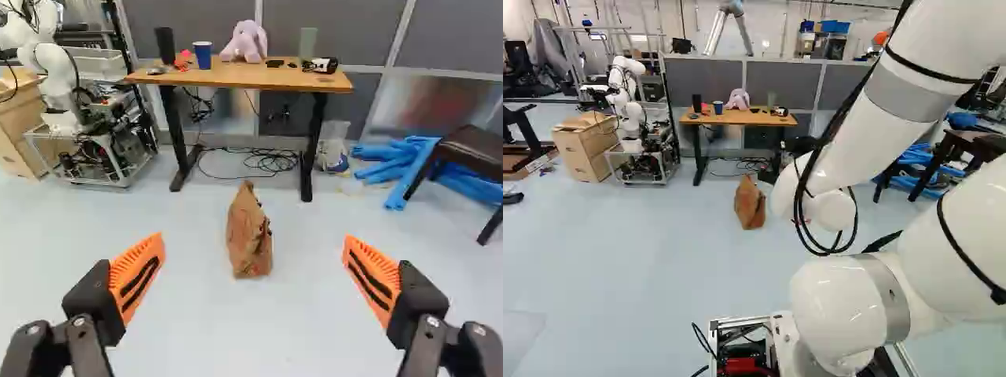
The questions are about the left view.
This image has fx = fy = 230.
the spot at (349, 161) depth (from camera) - 5.9 feet
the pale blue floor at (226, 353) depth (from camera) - 2.7 feet
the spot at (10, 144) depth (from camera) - 4.7 feet
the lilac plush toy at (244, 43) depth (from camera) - 4.2 feet
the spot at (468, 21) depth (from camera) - 4.2 feet
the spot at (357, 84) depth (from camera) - 5.1 feet
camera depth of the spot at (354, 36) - 4.6 feet
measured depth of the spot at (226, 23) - 4.6 feet
